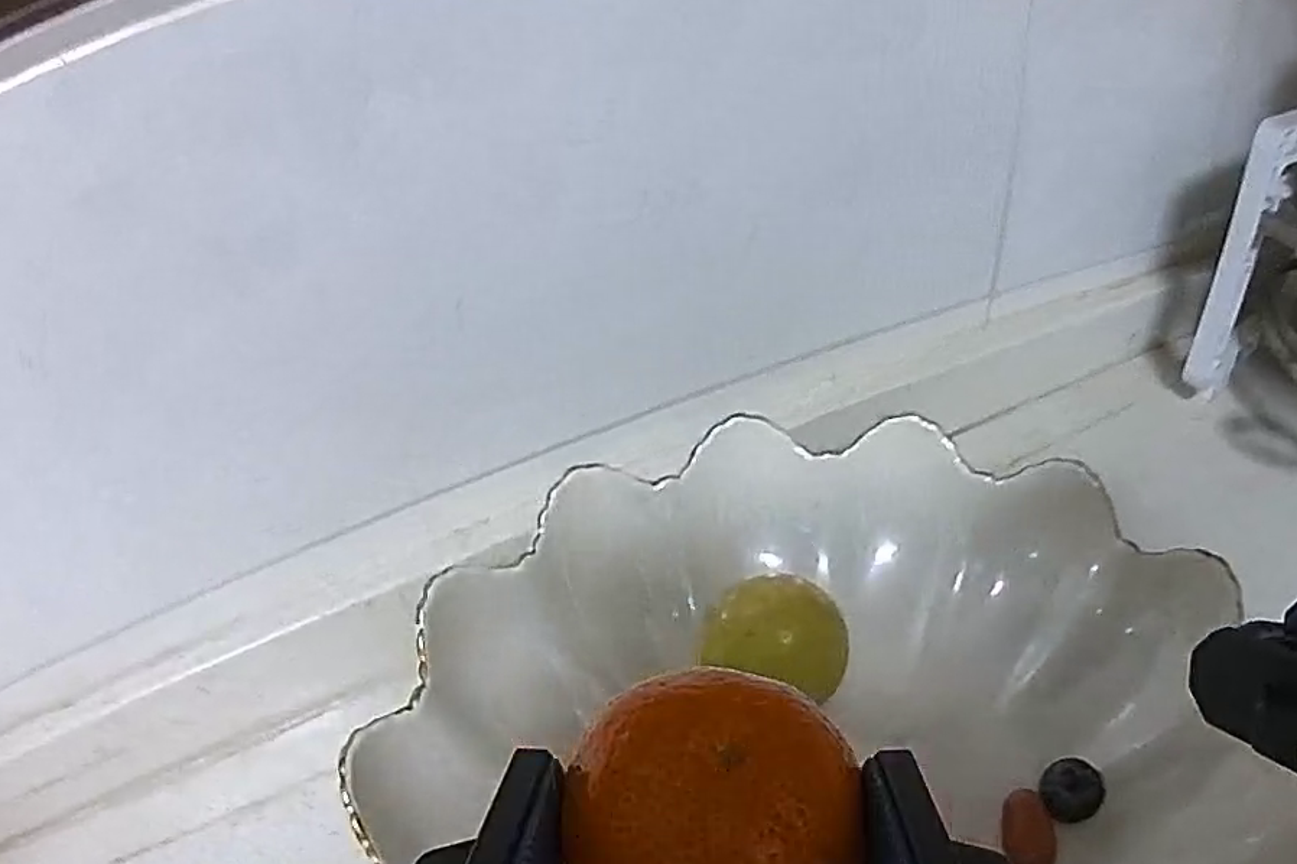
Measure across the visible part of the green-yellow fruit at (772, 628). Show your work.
Real span ≈ 4.8 cm
Edge pixels: (710, 608), (847, 652)
Span in pixels = √((847 - 710)² + (652 - 608)²) = 144 px
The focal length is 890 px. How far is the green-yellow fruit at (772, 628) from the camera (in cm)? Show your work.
Depth = focal length × real span / span in pixels = 890 × 4.8 / 144 = 29.7 cm
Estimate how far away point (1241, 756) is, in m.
0.23
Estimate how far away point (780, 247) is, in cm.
31.4
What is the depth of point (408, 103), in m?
0.21
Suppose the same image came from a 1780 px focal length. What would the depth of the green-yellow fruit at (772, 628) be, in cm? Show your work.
Depth = focal length × real span / span in pixels = 1780 × 4.8 / 144 = 59.3 cm
